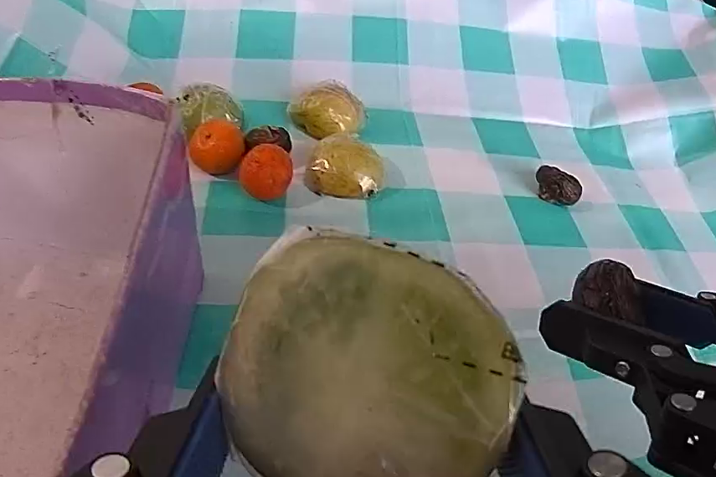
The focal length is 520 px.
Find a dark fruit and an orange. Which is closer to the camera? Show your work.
Dark fruit: pixel (556, 185), depth ~ 39.2 cm
Orange: pixel (268, 170), depth ~ 34.5 cm
Depths: 34.5 < 39.2
Answer: orange
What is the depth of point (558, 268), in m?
0.359
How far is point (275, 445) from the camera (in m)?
0.091
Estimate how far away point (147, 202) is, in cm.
18.0
